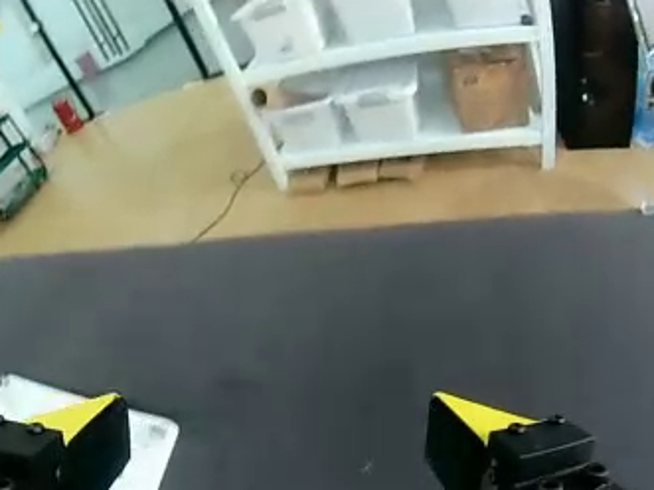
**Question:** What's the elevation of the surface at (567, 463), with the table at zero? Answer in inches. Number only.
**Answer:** 8.0

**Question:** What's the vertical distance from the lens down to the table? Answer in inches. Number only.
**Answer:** 11.5

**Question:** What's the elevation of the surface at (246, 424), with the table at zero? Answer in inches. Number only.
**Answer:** 0.0

